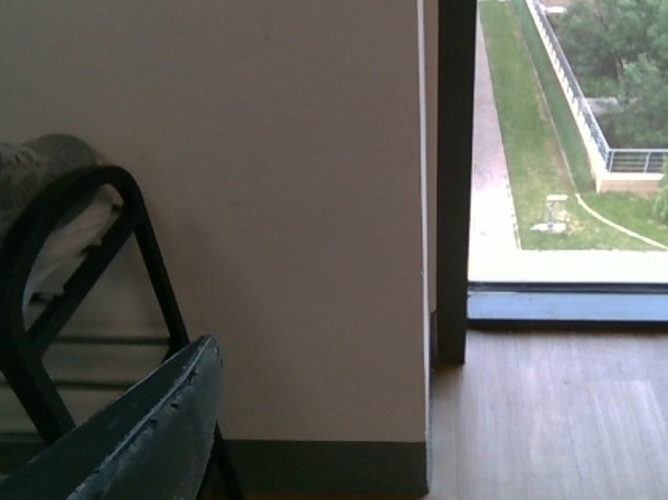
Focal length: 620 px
> To get my fingers lined up with the rack near (19, 312), which way and how far do I move sideways?
(A) right: 27.7 cm
(B) left: 27.7 cm
B
> how far forward must the claw go to be level with the rack near (19, 312)
(A) 14.9 cm
(B) 23.9 cm
B
